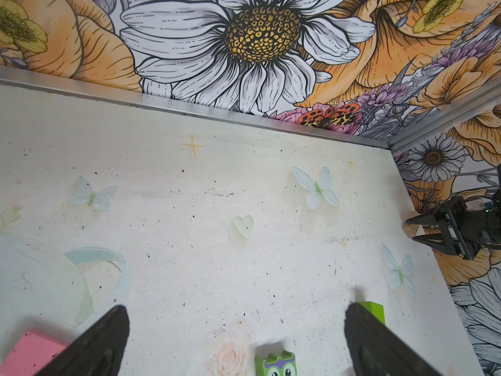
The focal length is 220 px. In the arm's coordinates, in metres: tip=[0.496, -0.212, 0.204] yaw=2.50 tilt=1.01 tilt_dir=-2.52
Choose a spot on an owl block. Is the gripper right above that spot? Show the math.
Owl block: pixel (276, 370)
Where the gripper would land: (160, 316)
Error right in the image ≈ 0.135 m
Error up in the image ≈ -0.054 m
Image right, in the arm's axes = (cos(yaw), sin(yaw)) = (cos(2.50), sin(2.50)) = (-0.801, 0.598)
Image up, in the arm's axes = (-sin(yaw), cos(yaw)) = (-0.598, -0.801)
Move = error right × image right + error up × image up = 0.135 × (-0.801, 0.598) + (-0.054) × (-0.598, -0.801) = (-0.076, 0.124) m
Goal = tip + move = (0.496, -0.212) + (-0.076, 0.124) = (0.420, -0.088) m
Length of the move = √((-0.076)² + 0.124²) = 0.145 m
Lined up (within 0.02 m)? 0.145 ≥ 0.02, so no
